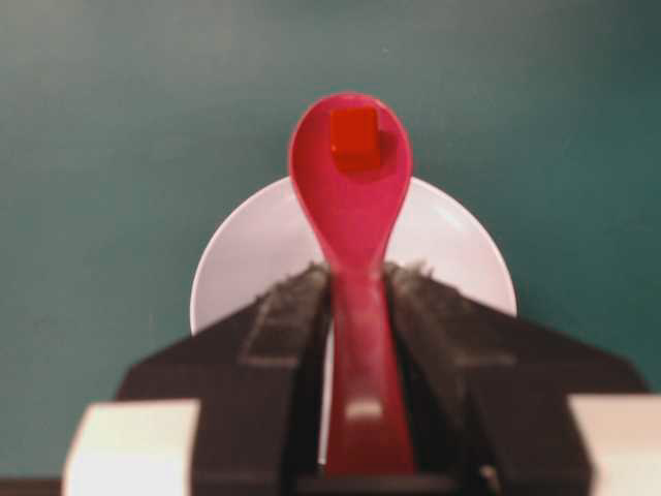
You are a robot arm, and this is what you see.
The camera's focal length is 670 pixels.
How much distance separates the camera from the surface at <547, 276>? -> 15.7 inches
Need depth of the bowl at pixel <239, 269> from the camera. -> 13.6 inches
